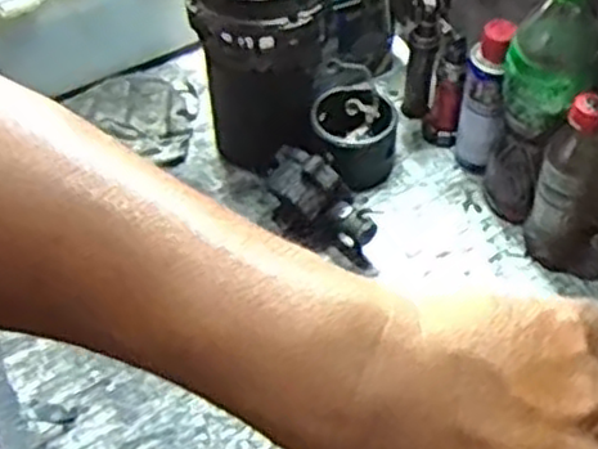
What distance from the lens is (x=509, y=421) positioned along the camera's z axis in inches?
11.68

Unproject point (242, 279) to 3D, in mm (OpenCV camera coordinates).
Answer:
(-18, 18, 301)

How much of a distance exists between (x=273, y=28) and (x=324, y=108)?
0.151m

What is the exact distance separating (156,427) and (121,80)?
1.377 ft

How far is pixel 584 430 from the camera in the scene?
304mm

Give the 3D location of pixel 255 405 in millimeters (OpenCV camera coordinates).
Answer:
(-14, 59, 298)

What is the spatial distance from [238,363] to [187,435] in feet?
1.561

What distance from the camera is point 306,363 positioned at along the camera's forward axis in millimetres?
289

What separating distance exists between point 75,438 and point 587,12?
55.3 cm

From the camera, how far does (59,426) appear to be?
2.481 ft

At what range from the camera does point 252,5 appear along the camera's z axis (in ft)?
2.537

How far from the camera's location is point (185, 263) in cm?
30.3

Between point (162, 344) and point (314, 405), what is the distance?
0.182 feet

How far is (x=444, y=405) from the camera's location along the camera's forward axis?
0.959ft

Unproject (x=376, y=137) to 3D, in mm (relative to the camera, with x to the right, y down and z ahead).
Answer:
(79, -89, 891)

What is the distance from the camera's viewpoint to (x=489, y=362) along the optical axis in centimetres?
30.2

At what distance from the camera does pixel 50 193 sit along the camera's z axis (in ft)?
1.020
